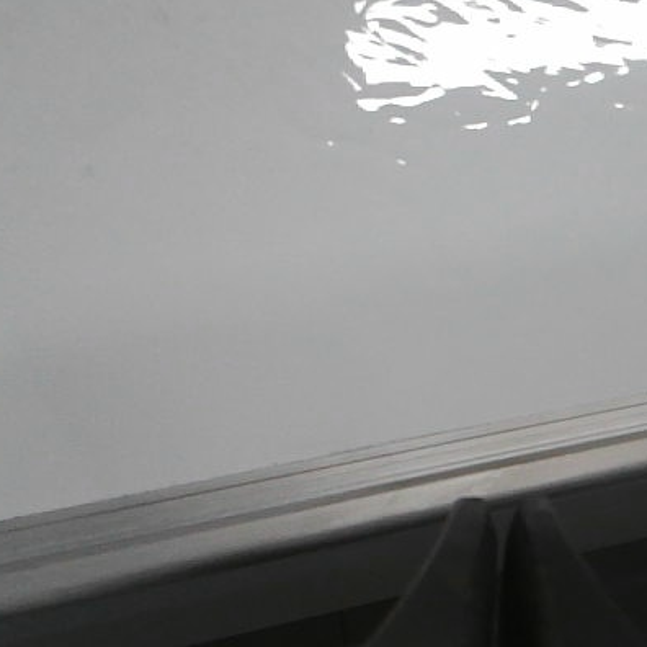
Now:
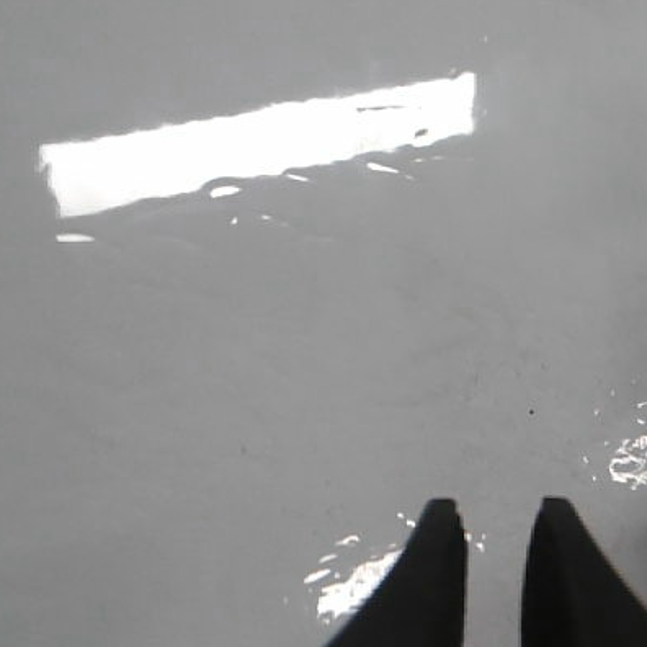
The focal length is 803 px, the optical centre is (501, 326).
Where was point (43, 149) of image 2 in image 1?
out of view
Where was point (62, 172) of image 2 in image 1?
out of view
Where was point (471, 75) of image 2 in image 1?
out of view
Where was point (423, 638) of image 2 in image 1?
on the gripper
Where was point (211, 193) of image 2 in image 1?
out of view
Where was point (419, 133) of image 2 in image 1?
out of view
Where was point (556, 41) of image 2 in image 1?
out of view
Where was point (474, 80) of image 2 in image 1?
out of view
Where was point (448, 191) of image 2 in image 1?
out of view
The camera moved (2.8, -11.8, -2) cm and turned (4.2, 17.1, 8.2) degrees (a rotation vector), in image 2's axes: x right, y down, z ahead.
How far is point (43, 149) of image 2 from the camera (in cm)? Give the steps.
Match in image 1: out of view, so can't triangulate
Depth by eye ≈ 23.7 cm
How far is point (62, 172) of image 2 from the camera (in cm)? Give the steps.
Match in image 1: out of view, so can't triangulate
Depth by eye ≈ 23.8 cm
